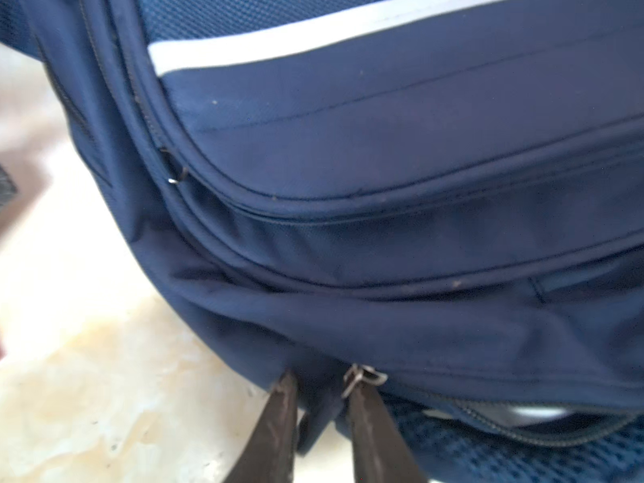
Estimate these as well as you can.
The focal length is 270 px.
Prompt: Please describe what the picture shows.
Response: A dark blue fabric bag with zippers and a white stripe rests on a pale, marbled surface, with dark gripper fingers at the bottom edge.

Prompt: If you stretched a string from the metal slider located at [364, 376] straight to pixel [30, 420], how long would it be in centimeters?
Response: roughly 15.1 cm

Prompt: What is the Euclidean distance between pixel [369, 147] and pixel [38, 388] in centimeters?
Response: That's roughly 17.2 cm.

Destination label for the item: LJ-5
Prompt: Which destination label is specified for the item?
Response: LJ-5

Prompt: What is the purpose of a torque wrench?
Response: A torque wrench is used to tighten fasteners to a specified torque.

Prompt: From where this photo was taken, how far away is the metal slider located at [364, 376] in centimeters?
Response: 8.5 cm from the camera.

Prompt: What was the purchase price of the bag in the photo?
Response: The purchase price cannot be determined from the photo.

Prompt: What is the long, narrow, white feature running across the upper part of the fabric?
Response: A white stripe

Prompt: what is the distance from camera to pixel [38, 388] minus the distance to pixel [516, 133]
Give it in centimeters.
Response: By about 3.9 cm.

